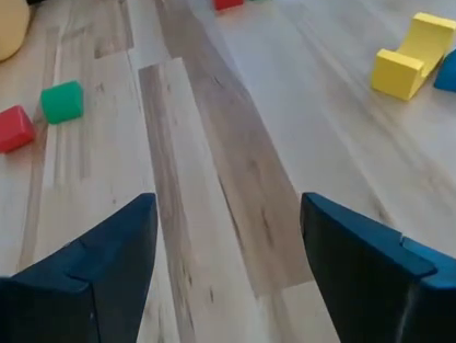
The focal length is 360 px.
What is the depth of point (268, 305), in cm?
18.7
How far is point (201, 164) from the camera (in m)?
0.254
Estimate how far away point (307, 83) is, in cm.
28.3
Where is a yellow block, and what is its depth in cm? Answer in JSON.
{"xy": [405, 67], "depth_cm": 23.5}
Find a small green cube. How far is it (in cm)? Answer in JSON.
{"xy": [62, 96], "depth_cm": 31.1}
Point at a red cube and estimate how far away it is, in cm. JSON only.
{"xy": [11, 129], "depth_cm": 29.2}
